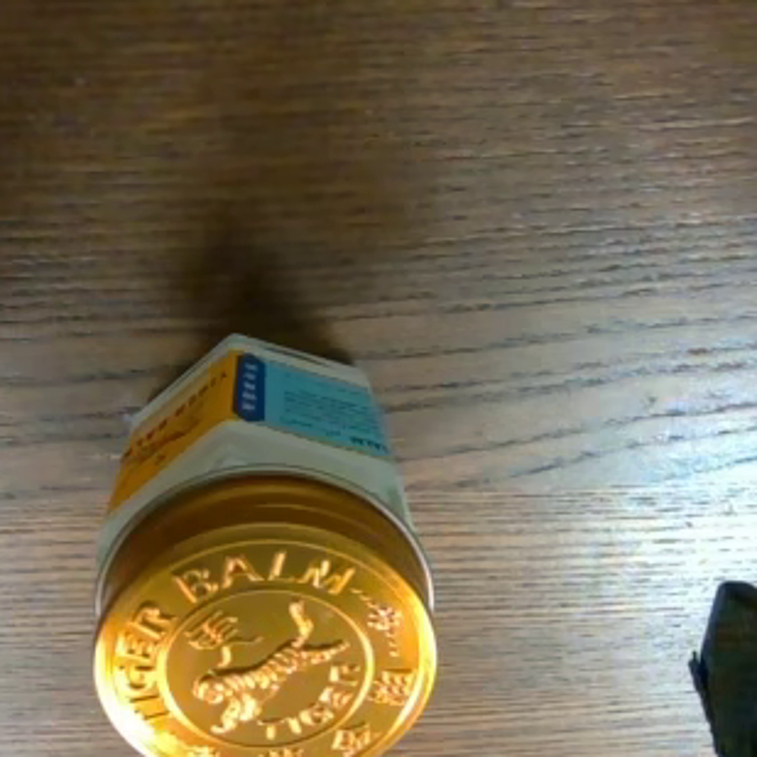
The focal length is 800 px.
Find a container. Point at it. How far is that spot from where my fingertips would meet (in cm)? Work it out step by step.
Where the fingertips would meet: pixel (319, 630), depth ≈ 9.5 cm
Container: pixel (263, 662), depth ≈ 8.7 cm
Forward = object depth - fingertip depth = 8.7 - 9.5 = -0.8 cm
Right of the fingertips ≈ -0.6 cm
Down from the fingertips ≈ 0.1 cm
Total distance = sqrt(forward^2 + right^2 + down^2) = sqrt((-0.8)^2 + (-0.6)^2 + 0.1^2) = 1.0 cm
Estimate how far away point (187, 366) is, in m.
0.130
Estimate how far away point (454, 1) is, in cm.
11.1
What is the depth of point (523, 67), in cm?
11.5
